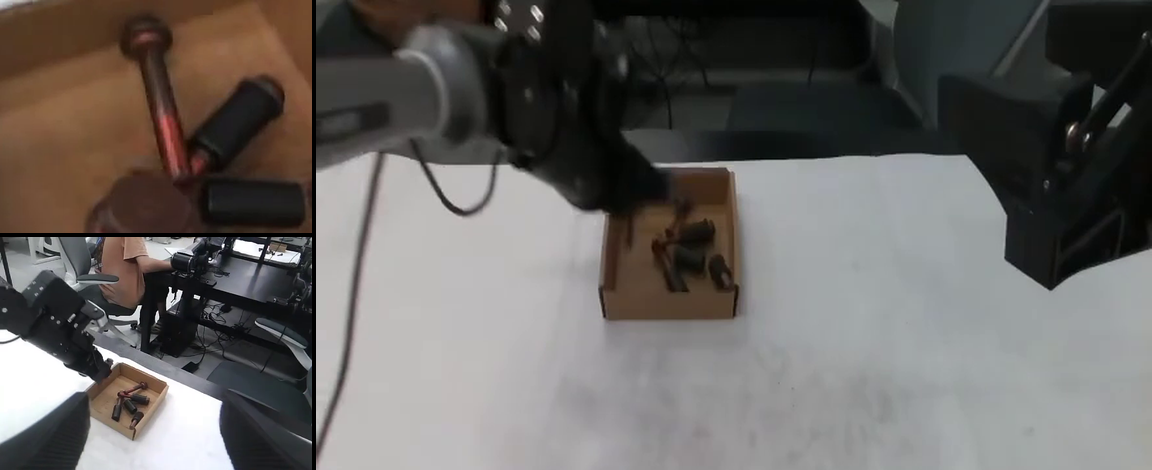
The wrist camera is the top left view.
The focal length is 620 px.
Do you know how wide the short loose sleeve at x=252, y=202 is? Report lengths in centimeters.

1.7

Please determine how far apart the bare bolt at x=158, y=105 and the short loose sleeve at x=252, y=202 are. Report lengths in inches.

1.9

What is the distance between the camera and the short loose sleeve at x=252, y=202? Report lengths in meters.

0.221

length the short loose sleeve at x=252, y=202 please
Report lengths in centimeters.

3.7

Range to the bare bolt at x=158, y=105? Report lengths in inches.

8.9

